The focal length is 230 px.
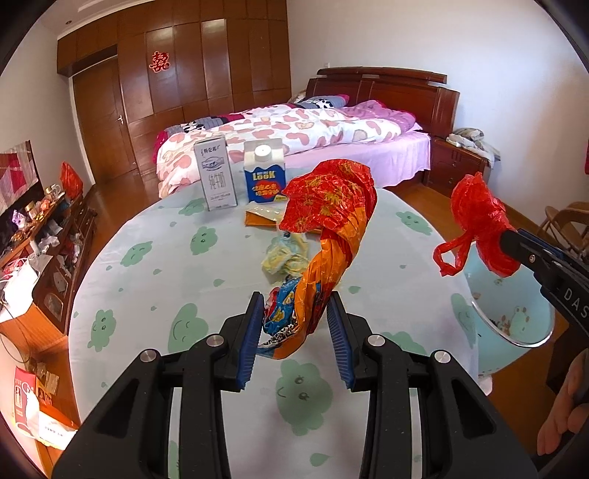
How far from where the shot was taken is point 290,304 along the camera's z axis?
0.365 ft

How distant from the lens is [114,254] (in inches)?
11.80

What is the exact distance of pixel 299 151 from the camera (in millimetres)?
1068

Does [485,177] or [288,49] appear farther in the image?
[288,49]

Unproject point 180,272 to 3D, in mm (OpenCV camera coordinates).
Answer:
(-153, 41, 274)

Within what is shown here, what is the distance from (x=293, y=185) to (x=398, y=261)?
0.187 metres

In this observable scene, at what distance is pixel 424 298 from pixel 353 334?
0.582 ft

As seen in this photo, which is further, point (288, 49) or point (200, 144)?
point (288, 49)

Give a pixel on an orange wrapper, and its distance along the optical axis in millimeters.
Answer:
[328, 251], 111 millimeters

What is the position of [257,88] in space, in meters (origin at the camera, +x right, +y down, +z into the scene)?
(-0.585, -2.400, 2.944)

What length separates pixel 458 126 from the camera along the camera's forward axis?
4.833 ft

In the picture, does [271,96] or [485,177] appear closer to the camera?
[485,177]

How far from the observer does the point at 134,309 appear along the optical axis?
8.64 inches

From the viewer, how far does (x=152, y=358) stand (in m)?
0.060

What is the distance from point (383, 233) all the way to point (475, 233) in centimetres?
17.6

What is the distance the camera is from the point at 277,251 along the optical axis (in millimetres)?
256

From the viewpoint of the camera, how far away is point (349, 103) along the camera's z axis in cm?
216.7

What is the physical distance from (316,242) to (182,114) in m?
3.294
